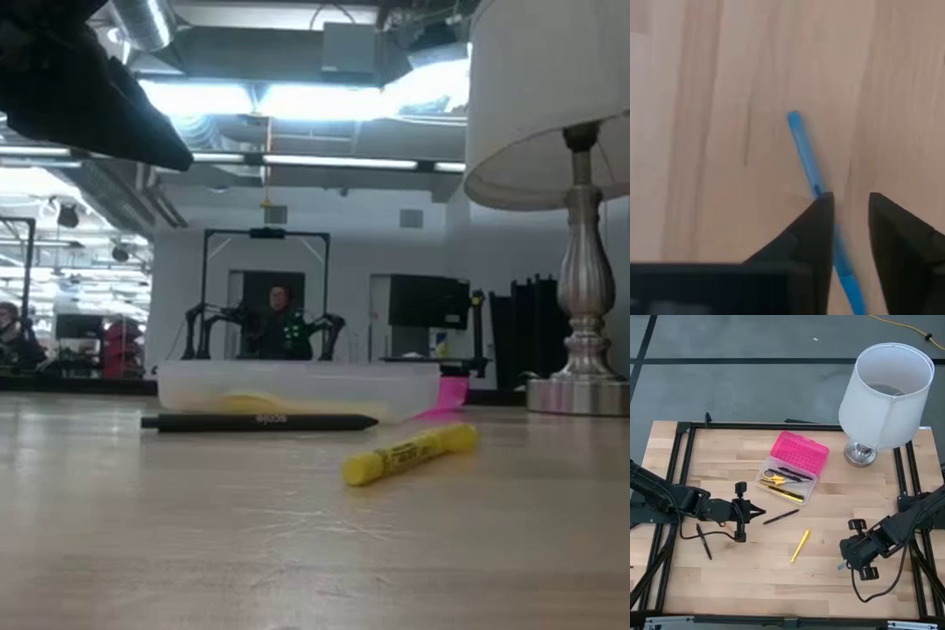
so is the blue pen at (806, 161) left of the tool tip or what yes
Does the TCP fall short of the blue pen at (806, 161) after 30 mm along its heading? yes
